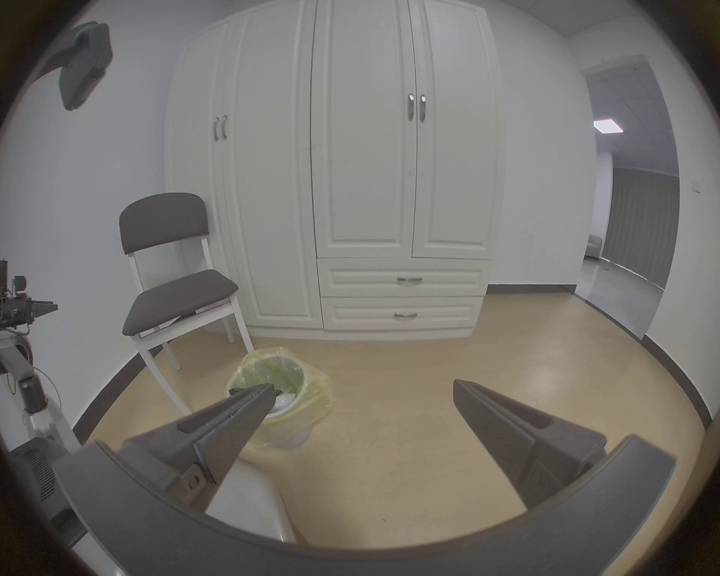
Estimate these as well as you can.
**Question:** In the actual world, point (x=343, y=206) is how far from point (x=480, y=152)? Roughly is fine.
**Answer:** 61 cm

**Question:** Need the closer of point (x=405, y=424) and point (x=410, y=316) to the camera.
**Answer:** point (x=405, y=424)

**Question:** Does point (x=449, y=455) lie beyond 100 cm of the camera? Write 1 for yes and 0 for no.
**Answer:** 0

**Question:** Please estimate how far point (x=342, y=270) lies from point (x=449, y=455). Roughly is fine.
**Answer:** 78 cm

